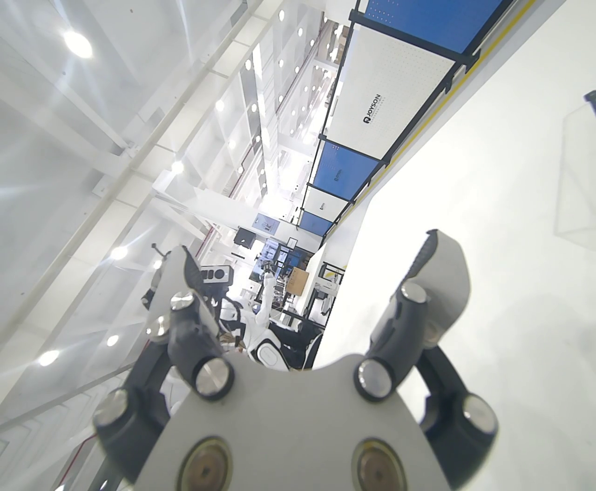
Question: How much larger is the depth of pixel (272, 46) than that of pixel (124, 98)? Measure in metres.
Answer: 1.6

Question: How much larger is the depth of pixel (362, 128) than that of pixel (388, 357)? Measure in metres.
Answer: 2.5

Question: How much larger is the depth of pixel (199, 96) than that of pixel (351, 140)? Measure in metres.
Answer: 0.5

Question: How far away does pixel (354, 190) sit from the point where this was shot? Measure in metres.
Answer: 3.7

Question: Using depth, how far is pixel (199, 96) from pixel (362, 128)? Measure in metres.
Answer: 2.7

